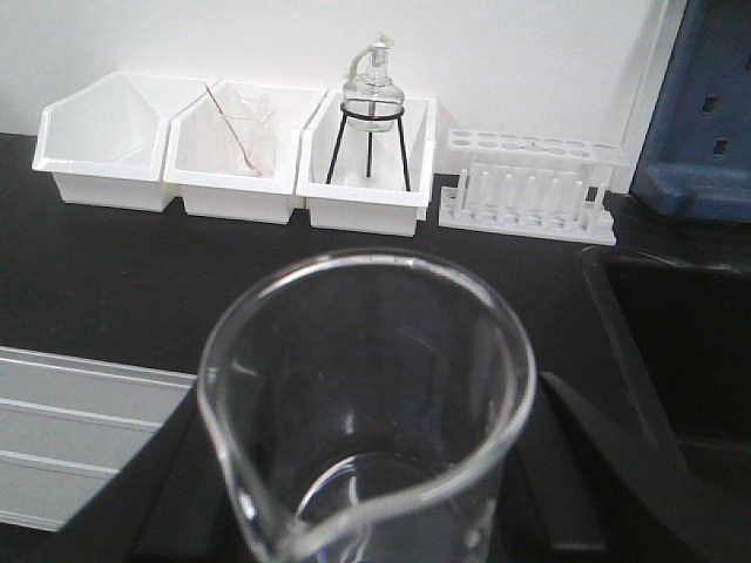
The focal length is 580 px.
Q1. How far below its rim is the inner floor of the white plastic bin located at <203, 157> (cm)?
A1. 9.5 cm

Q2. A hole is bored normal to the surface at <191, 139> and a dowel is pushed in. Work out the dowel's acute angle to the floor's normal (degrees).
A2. 80 degrees

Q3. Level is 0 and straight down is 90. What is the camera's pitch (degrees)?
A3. 34 degrees

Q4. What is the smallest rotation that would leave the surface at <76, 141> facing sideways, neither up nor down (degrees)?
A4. 9 degrees

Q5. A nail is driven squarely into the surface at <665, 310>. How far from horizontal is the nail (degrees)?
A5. 4 degrees

